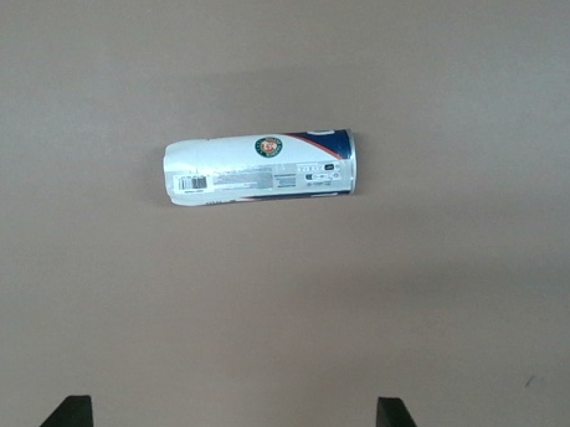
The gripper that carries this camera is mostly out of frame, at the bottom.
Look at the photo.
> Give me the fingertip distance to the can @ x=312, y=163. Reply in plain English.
My estimate: 393 millimeters.
